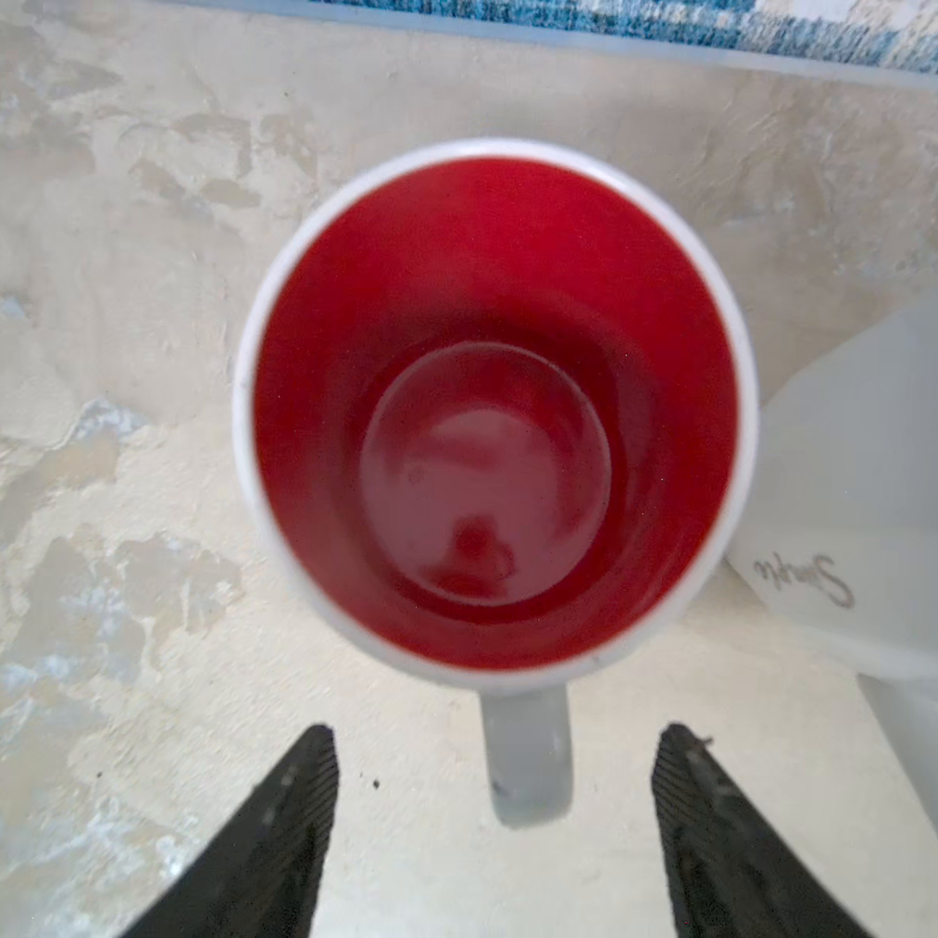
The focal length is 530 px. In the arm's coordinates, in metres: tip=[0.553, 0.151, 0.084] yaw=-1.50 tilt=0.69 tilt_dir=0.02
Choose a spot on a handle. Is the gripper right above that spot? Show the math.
Handle: at (527, 764)
Going straight down, the gripper lands at: (491, 764)
Error right in the image ≈ 0.005 m
Error up in the image ≈ 0.002 m
Image right, in the arm's axes = (cos(yaw), sin(yaw)) = (cos(-1.50), sin(-1.50)) = (0.071, -0.997)
Image up, in the arm's axes = (-sin(yaw), cos(yaw)) = (0.997, 0.071)
Move = error right × image right + error up × image up = 0.005 × (0.071, -0.997) + 0.002 × (0.997, 0.071) = (0.002, -0.005) m
Target = tip + move = (0.553, 0.151) + (0.002, -0.005) = (0.555, 0.146) m
Distance to move = √(0.002² + (-0.005)²) = 0.005 m
Lined up (within 0.02 m)? 0.005 < 0.02, so yes
